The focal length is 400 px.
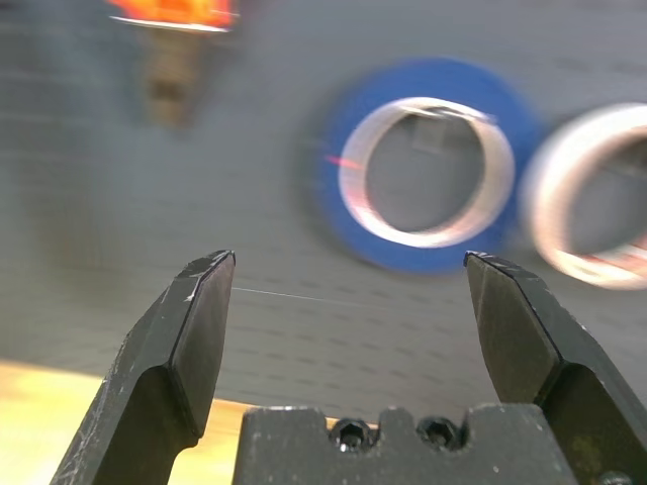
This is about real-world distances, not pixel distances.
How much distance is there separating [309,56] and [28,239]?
0.835 ft

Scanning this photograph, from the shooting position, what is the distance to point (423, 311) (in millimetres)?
266

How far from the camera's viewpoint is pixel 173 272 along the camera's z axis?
0.947ft

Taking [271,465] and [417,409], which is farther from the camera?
[417,409]

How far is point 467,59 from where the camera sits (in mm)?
195

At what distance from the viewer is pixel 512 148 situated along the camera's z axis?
0.200 m

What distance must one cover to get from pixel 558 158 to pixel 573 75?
0.042m

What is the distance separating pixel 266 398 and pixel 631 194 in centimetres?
28.7

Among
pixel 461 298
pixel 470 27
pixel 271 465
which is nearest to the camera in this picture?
pixel 271 465

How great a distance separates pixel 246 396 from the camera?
33.4 centimetres

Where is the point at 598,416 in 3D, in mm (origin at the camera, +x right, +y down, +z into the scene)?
(51, 32, 72)

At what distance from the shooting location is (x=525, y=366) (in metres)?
0.090

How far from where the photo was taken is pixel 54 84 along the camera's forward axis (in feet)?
0.787

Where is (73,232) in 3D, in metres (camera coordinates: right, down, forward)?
(-0.180, -0.005, 0.291)

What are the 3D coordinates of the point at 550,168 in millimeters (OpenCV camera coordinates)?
(110, -34, 190)

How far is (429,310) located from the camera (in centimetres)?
26.5

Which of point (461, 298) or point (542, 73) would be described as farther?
point (461, 298)

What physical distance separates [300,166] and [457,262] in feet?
0.352

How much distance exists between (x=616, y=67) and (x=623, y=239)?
0.306ft

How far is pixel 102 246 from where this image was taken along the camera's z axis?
29.1 centimetres

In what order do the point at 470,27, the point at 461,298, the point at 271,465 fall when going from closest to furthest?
the point at 271,465
the point at 470,27
the point at 461,298

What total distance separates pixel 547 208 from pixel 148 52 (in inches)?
8.89

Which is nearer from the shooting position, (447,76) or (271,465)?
(271,465)
